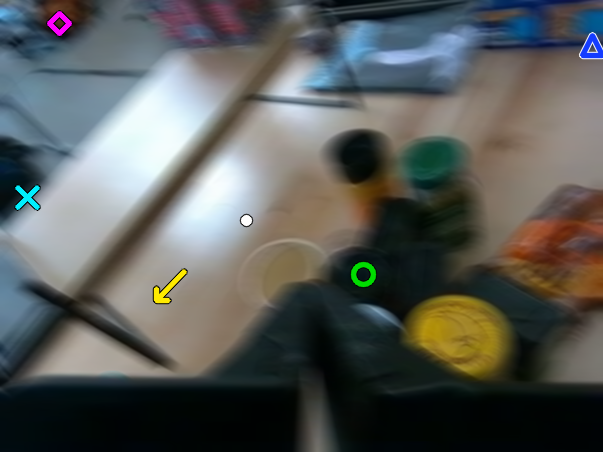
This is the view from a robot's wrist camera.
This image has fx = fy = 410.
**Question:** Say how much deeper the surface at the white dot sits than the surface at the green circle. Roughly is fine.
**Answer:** 23 cm

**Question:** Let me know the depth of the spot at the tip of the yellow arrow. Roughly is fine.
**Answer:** 49 cm

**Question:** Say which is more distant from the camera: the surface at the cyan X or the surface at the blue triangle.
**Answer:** the surface at the cyan X

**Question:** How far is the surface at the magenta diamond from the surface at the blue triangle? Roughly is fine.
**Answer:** 526 cm

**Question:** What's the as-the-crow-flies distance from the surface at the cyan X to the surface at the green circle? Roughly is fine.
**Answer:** 313 cm

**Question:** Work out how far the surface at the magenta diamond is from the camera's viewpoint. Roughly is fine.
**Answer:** 426 cm

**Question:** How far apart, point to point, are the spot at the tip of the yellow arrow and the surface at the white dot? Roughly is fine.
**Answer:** 15 cm

